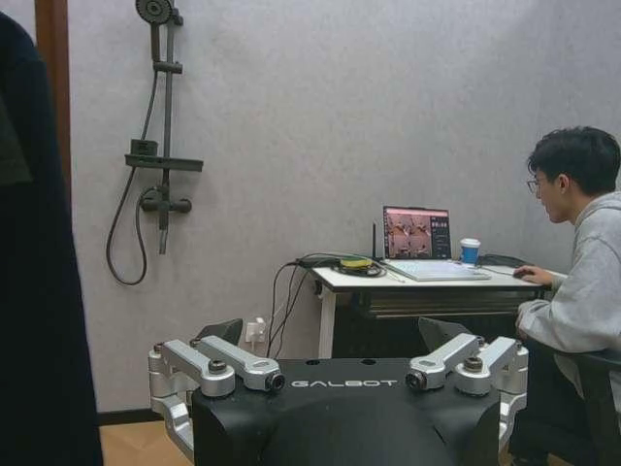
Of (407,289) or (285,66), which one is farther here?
(285,66)

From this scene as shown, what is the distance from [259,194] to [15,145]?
1.315 metres

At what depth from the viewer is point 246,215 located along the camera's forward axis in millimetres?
1667

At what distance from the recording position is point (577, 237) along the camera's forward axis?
96.9 centimetres

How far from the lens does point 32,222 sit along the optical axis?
0.404 metres

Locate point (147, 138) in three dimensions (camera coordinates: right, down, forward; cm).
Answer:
(-65.6, -39.6, 151.6)

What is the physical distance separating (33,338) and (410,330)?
1299mm

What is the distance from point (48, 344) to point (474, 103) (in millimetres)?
1989

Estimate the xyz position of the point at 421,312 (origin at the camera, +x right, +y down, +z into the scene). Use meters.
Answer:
(0.395, 0.267, 1.385)

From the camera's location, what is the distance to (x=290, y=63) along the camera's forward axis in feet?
5.347

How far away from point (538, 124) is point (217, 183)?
1664 mm

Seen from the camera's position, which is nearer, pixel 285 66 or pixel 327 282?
pixel 327 282

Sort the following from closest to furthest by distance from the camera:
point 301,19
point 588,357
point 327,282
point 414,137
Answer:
point 588,357, point 327,282, point 301,19, point 414,137

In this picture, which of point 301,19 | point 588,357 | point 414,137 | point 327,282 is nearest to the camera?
point 588,357

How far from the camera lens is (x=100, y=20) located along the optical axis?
1.426 m

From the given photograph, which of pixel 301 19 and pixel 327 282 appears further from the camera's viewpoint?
pixel 301 19

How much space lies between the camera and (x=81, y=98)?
4.731 feet

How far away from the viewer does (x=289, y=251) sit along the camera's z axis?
1.739 meters

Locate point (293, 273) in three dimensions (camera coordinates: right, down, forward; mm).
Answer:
(-84, 157, 1723)

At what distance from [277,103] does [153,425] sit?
4.828 feet

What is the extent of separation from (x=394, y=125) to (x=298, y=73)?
502 mm

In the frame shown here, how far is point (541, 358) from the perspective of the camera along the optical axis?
3.563ft

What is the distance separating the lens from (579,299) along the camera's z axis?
2.928ft
